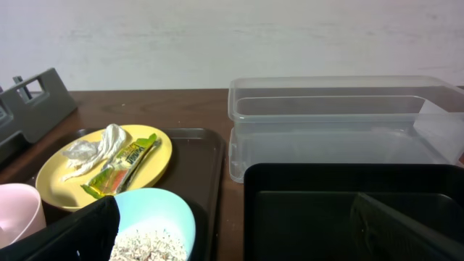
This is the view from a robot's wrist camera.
what's the side-to-side gap from the fingers to the blue bowl at pixel x=160, y=210
Left 7.6 centimetres.
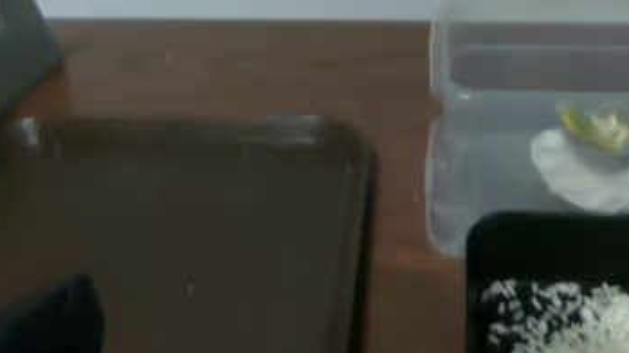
what's the side-to-side gap from the fingers to the black bin at pixel x=597, y=240
Right 11.0 centimetres.
